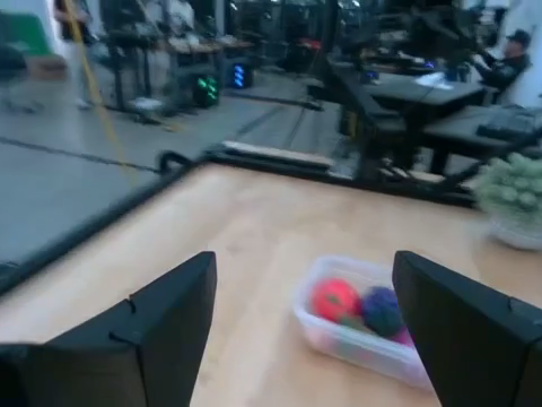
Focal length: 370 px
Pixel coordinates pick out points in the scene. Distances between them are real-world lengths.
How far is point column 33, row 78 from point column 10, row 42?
2 ft

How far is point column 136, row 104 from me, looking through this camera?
13 ft

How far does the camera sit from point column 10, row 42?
14 ft

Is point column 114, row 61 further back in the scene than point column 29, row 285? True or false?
True

